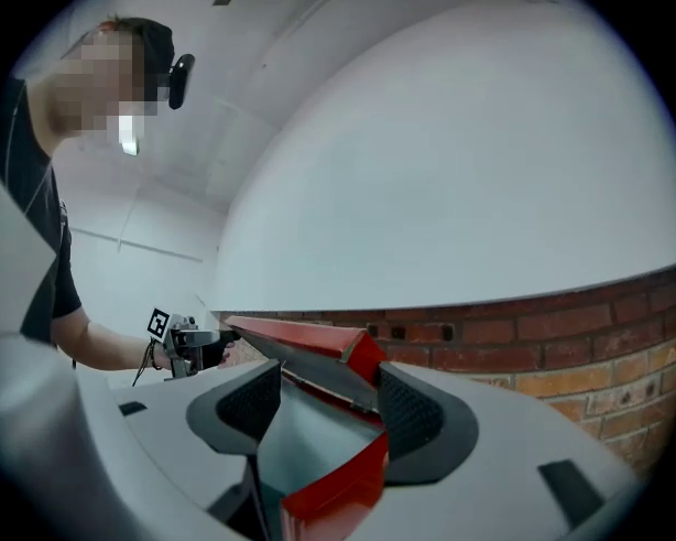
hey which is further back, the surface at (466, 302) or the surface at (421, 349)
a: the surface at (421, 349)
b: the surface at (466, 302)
a
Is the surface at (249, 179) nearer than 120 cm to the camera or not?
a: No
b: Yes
a
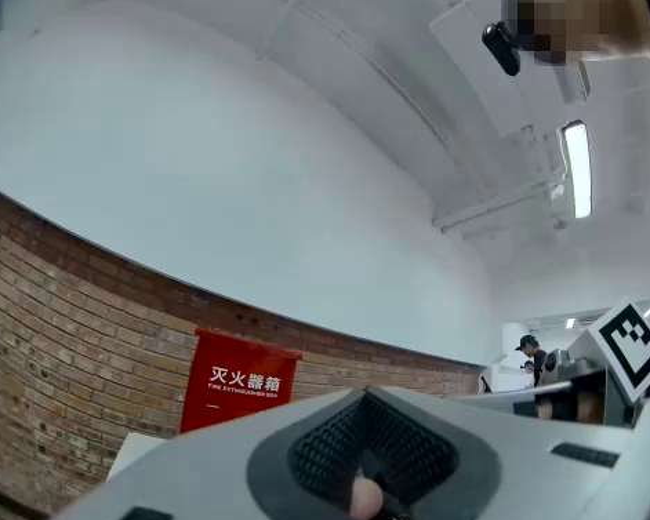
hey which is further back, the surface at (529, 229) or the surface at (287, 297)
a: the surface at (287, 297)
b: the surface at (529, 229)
b
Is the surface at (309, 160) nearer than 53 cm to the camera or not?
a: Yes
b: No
b
